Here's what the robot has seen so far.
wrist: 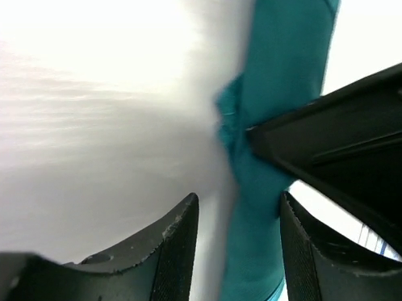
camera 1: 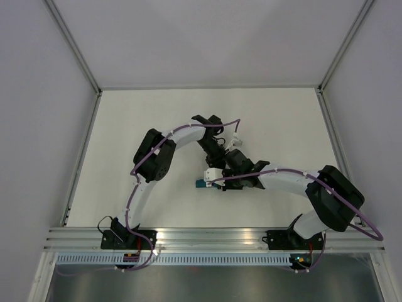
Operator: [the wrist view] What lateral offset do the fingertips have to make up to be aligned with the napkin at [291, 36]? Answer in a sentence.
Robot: The lateral offset of the napkin at [291, 36] from the gripper fingertips is 25 mm right.
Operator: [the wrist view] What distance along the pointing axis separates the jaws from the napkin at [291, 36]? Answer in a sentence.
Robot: Depth-wise, along the approach, the napkin at [291, 36] lies in front of the fingers by 50 mm.
